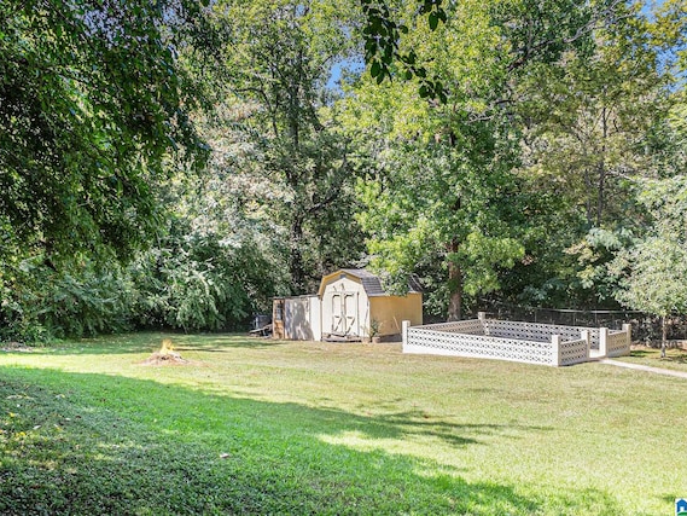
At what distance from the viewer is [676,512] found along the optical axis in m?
4.81

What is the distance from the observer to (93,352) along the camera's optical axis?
1456cm

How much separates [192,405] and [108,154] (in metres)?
4.52

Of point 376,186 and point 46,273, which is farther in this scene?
point 376,186

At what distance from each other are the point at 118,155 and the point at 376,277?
16620 mm

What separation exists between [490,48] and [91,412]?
15558mm

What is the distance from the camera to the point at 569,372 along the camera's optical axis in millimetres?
13215

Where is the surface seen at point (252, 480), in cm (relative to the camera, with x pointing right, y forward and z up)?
(-77, 472, -190)

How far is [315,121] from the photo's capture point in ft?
87.3

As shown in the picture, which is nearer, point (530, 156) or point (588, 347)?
point (588, 347)

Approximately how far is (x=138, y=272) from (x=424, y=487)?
56.5ft

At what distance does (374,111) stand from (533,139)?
708cm

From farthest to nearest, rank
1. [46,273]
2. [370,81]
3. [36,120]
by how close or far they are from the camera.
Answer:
1. [370,81]
2. [46,273]
3. [36,120]

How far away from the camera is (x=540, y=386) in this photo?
11435 millimetres

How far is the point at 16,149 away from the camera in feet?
13.0

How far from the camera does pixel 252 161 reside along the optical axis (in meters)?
22.5

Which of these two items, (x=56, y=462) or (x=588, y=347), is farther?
(x=588, y=347)

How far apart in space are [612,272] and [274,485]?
1617 centimetres

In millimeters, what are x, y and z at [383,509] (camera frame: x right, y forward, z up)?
(312, 4353, -1970)

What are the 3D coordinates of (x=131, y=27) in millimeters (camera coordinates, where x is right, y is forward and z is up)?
(-1547, 4010, 1679)

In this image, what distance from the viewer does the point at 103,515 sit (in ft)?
12.4

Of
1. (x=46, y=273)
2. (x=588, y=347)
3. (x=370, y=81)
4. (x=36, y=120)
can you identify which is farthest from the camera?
(x=370, y=81)

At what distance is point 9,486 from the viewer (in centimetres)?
410
